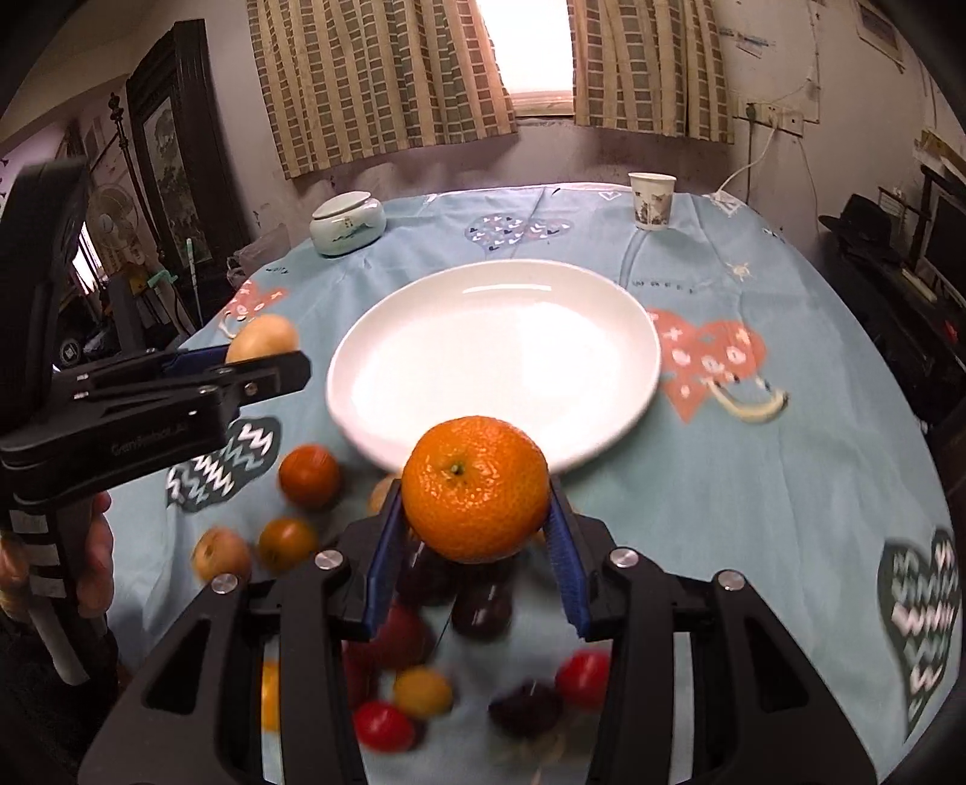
With x growing to the right, is centre_x minus the paper cup's x greater than zero?
=> no
One statement says the paper cup is right of the image centre; another says it is left. Which should be rejected, the first or the second?
=> the second
Moving straight at a fixed speed, which of the paper cup or the red tomato at pixel (581, 677) would take the camera fewer seconds to touch?
=> the red tomato
